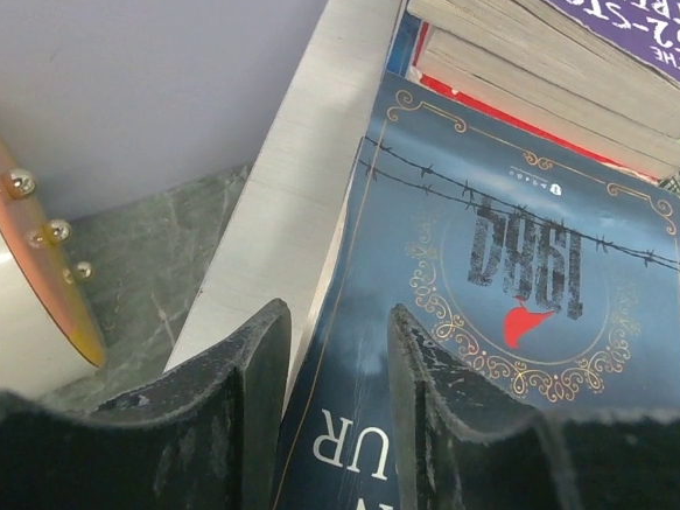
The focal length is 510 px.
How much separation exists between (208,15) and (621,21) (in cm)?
37.7

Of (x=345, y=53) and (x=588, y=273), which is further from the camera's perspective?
(x=345, y=53)

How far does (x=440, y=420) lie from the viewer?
6.9cm

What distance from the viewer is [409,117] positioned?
7.69 inches

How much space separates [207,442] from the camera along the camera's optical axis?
0.216 feet

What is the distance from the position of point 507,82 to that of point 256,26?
1.188 ft

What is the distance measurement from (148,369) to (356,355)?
1.446 feet

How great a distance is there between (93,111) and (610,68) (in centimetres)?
45.4

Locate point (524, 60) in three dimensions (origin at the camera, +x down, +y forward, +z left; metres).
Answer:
(-0.078, 0.198, -0.074)

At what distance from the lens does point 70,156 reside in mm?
514

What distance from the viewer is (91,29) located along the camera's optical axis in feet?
1.374

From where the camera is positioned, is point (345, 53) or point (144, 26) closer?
point (345, 53)

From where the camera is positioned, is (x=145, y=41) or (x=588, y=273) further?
(x=145, y=41)

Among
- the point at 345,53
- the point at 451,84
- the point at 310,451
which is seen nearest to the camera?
the point at 310,451

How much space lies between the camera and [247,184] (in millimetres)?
239

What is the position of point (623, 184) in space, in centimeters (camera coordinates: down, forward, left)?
(-3.0, 21.2, -12.3)

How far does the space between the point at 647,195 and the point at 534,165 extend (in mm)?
55

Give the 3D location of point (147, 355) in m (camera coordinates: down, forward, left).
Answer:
(0.105, 0.536, 0.201)

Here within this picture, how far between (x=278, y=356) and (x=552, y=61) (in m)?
0.159

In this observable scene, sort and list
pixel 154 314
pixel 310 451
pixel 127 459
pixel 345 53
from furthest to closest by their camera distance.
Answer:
pixel 154 314 → pixel 345 53 → pixel 310 451 → pixel 127 459

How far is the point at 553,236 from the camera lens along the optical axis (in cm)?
19.0

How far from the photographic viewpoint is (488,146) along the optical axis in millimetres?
202

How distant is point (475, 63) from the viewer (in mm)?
208
